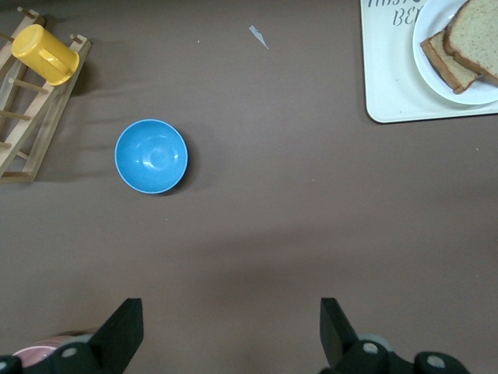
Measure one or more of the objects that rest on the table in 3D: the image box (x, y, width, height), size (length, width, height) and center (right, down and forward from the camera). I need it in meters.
1. blue bowl: [114, 119, 74, 75]; [0.133, 0.123, 0.048]; [-0.181, -0.058, 0.574] m

